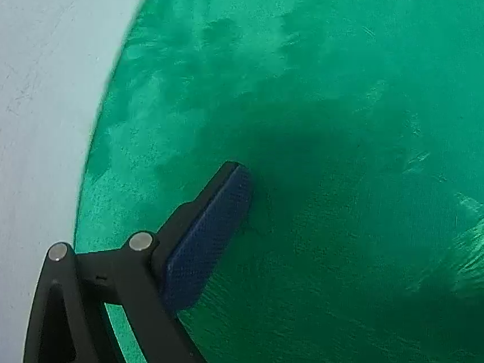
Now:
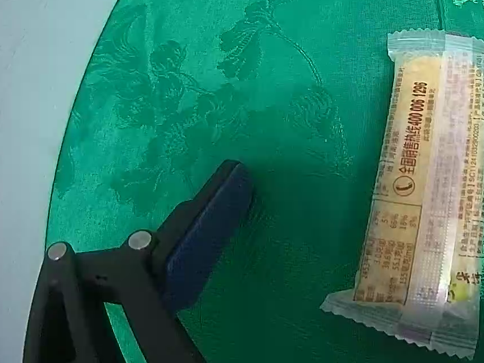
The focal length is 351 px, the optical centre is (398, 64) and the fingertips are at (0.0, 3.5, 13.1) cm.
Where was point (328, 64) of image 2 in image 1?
[400, 58]
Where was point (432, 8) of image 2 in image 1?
out of view
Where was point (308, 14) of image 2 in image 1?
[374, 1]
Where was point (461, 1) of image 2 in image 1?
out of view
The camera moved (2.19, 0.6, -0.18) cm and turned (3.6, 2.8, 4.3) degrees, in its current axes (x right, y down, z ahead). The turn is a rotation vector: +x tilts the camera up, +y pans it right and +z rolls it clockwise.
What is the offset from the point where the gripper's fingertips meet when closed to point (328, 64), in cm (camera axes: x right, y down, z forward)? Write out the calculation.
Match in image 1: (400, 58)
Lens distortion: small
Without the rotation = (400, 58) rotated by (-3.6, -2.8, -4.3) degrees = (383, 81)
Disparity in x = 383 − 328 = 55 px
Pixels from centre = 383 − 398 = -15 px
Depth = (focal length × move right − pixels from centre × move ahead) / disparity = (351 × 2.19 − (-15) × (-0.18)) / 55 = (768.69 − 2.7) / 55 = 765.99 / 55 = 13.9 cm
Right of the camera = (x − centre x) × depth / focal length = (328 − 398) × 13.9 / 351 = -2.8 cm
Down from the camera = (y − centre y) × depth / focal length = (64 − 64) × 13.9 / 351 = 0.0 cm
Offset = (right, down, depth) − fingertips = (-2.8, 0.0, 13.9) − (0.0, 3.5, 13.1) = (-2.8, -3.5, 0.8) cm
Would closing now pinch that exact spot? no
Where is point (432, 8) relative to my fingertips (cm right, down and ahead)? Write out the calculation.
Match in image 1: out of view, so can't triangulate
Depth by eye ≈ 15.7 cm
Right of the camera = (x − centre x) × depth / focal length = (432 − 398) × 15.7 / 351 = 1.5 cm
Down from the camera = (y − centre y) × depth / focal length = (8 − 64) × 15.7 / 351 = -2.5 cm
Offset = (right, down, depth) − fingertips = (1.5, -2.5, 15.7) − (0.0, 3.5, 13.1) = (1.5, -6.0, 2.6) cm
Would closing now pinch that exact spot? no
